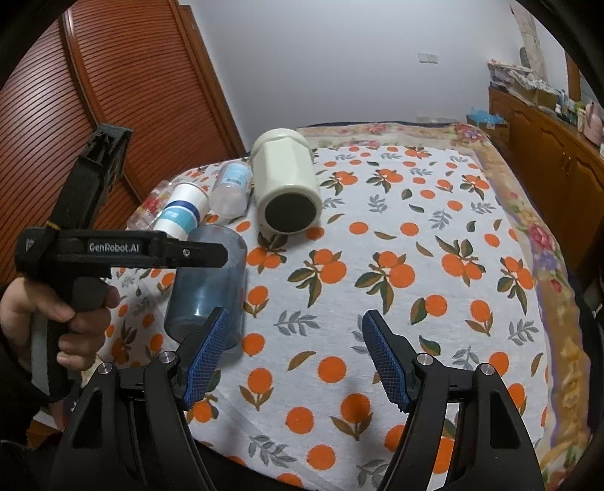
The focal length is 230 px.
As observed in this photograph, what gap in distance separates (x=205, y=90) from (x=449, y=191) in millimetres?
1373

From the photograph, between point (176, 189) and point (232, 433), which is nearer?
point (232, 433)

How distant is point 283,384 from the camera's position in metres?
0.15

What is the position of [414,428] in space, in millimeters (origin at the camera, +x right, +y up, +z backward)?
(33, -49, -44)

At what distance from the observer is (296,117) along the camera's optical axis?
2031 millimetres

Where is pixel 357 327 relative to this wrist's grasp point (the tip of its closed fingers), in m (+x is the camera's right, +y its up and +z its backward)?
(0.048, -0.024, -0.043)

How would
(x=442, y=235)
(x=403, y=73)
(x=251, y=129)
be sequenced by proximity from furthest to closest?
(x=251, y=129) > (x=403, y=73) > (x=442, y=235)

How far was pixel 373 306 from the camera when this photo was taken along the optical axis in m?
0.18

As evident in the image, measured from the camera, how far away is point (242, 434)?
0.424ft

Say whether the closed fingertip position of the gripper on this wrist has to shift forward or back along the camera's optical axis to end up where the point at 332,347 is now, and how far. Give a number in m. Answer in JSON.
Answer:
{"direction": "forward", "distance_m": 0.037}

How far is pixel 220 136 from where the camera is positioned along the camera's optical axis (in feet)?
4.07

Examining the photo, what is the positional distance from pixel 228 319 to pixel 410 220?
8.43 inches

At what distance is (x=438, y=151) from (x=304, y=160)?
0.27 meters

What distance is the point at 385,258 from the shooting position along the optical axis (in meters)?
0.21

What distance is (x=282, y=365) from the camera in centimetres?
16.5

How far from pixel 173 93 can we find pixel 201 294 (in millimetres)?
1201

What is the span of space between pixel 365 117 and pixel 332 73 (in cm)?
51.6

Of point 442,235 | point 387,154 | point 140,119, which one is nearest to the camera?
point 442,235

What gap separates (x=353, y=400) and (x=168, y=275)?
0.26m

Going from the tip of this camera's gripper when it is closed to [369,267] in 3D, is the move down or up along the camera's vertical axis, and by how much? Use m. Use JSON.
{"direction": "up", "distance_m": 0.020}

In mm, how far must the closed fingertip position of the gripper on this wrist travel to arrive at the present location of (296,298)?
78

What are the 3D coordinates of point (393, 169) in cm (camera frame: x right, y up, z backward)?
(14.9, 12.3, -31.7)

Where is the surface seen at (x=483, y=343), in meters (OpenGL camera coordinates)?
(0.147, -0.072, -0.126)

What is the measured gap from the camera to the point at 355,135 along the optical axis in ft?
3.68

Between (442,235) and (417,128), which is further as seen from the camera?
(417,128)

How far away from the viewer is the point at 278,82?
1782 mm

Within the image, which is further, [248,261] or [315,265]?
[248,261]
